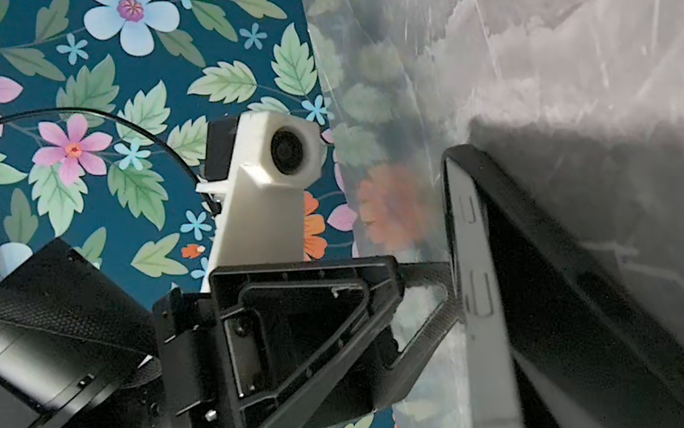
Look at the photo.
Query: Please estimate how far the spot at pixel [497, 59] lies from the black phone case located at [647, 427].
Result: 4.2 inches
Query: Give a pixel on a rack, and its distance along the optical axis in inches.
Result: no rack in view
